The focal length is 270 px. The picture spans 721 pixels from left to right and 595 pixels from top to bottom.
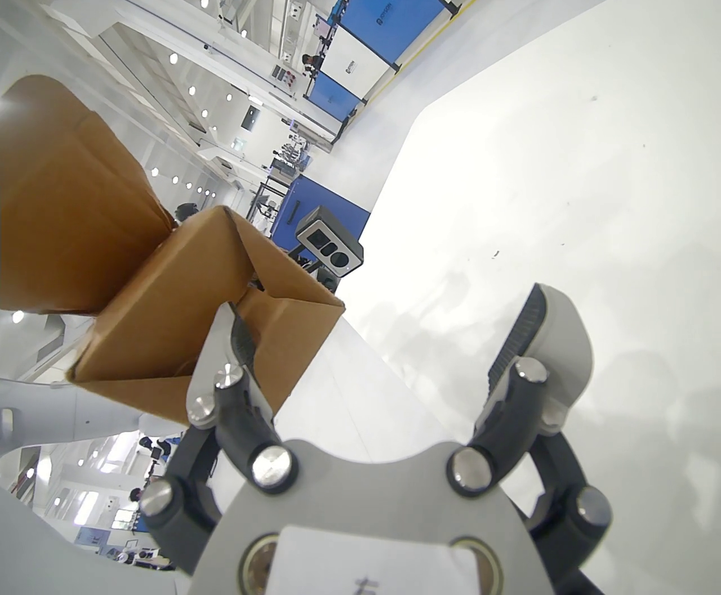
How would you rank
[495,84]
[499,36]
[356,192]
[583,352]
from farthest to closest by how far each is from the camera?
1. [356,192]
2. [499,36]
3. [495,84]
4. [583,352]

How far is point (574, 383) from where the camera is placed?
0.252 feet

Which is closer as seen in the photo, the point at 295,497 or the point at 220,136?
the point at 295,497

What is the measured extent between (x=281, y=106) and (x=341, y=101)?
3.558 ft

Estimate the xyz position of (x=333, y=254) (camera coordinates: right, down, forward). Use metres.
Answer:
(-0.037, -0.036, 0.286)

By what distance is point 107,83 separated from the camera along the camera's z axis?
3.90 metres

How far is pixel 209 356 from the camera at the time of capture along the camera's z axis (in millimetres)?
96

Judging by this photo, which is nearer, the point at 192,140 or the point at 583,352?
the point at 583,352

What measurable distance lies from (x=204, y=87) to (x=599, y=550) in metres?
7.70

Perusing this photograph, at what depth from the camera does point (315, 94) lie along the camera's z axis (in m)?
4.95

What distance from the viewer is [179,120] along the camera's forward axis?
5.58 m

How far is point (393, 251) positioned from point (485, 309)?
27.4 cm

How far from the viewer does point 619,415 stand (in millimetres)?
188

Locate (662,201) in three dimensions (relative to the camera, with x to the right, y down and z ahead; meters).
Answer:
(0.240, -0.072, 0.215)

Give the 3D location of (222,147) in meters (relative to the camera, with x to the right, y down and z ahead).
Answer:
(-3.303, -3.158, 5.878)

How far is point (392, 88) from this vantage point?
3.98m

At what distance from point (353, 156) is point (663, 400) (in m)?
4.54

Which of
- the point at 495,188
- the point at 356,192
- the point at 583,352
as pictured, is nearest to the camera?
the point at 583,352

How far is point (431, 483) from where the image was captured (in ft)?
0.18

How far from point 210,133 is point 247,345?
7453 mm

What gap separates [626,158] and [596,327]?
171mm

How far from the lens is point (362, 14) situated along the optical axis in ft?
11.43
